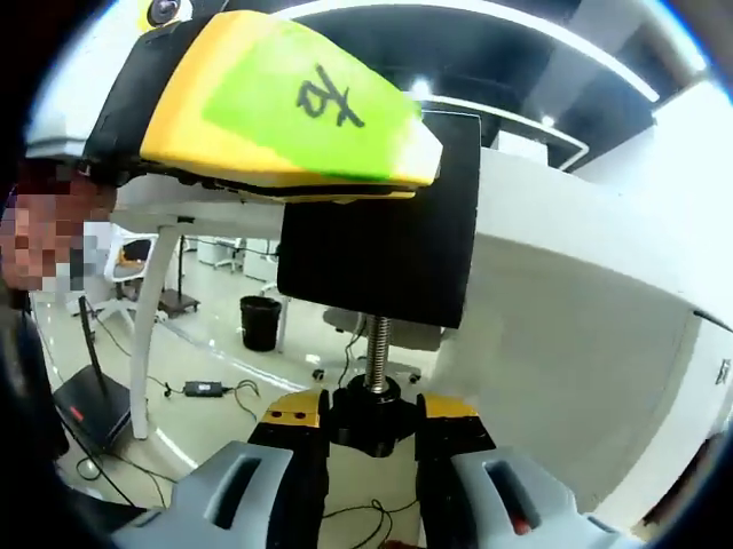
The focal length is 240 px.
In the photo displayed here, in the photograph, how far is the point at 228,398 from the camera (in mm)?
792

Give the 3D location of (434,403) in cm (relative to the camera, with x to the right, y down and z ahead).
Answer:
(2.4, 5.2, 8.7)

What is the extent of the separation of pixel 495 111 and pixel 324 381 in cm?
340.2

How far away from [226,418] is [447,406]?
0.983 metres

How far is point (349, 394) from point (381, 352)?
0.080 feet

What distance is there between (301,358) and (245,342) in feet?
1.215

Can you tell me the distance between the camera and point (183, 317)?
53.14 inches

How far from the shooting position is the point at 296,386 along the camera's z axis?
1.051 metres

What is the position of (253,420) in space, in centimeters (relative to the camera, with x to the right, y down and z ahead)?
(-47.8, 56.5, 72.8)

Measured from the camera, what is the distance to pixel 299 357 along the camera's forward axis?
134.9cm

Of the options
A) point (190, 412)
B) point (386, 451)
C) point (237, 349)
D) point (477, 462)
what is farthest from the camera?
point (237, 349)

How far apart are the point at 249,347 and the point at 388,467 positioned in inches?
42.00

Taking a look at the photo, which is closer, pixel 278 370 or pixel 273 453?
pixel 273 453

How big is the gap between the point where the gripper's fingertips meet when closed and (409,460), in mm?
850

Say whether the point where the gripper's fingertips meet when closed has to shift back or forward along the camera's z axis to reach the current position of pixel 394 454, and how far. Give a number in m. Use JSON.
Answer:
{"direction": "forward", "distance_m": 0.589}

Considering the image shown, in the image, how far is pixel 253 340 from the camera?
1.283 meters

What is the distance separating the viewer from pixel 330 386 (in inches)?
44.40

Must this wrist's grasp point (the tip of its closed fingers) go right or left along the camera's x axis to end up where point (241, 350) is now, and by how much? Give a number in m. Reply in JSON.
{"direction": "left", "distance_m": 0.817}

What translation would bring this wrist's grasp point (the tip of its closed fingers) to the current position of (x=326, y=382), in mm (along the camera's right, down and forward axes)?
(-270, 504, 1026)

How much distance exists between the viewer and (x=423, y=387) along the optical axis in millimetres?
1211

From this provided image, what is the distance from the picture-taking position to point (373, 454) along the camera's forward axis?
0.265 ft

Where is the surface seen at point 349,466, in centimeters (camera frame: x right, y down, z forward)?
(-9.2, 64.9, 63.0)

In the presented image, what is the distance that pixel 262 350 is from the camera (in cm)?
130.9

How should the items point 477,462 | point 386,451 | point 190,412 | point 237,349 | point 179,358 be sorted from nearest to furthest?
point 477,462, point 386,451, point 190,412, point 179,358, point 237,349

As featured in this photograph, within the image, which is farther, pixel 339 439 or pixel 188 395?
pixel 188 395

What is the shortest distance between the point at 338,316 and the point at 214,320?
1.176m

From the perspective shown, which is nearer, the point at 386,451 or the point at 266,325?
the point at 386,451
